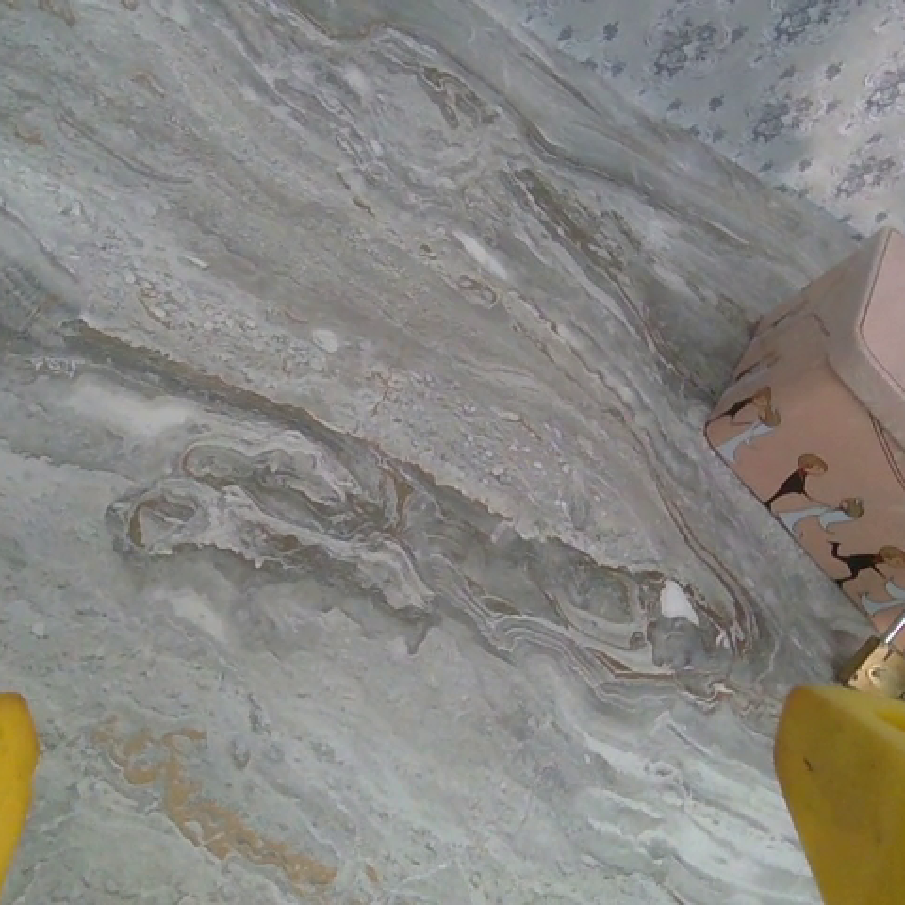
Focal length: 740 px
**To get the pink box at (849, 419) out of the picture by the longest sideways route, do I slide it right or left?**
left

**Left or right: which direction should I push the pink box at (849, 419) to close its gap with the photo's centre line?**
left

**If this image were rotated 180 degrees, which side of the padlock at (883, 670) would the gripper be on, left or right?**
right

